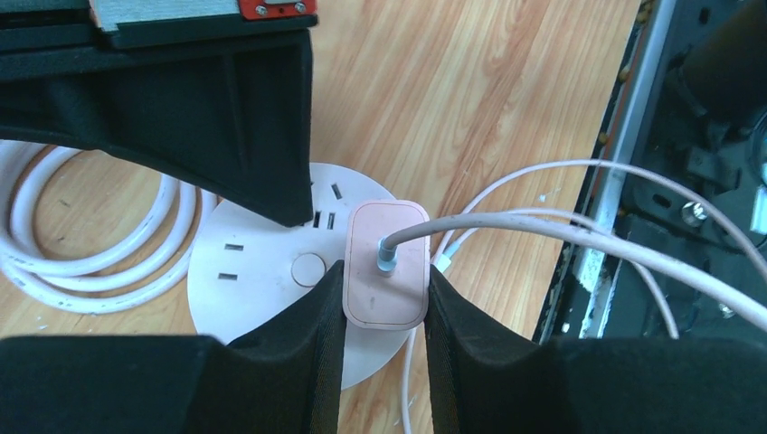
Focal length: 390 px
What's the range from the camera to the plug (centimeters)?
I'd estimate 12.3 centimetres.

Hey, how wide's the plug (centimeters)?
Looks like 2.7 centimetres.

how long is the plug
Answer in centimeters.
My estimate is 4.1 centimetres.

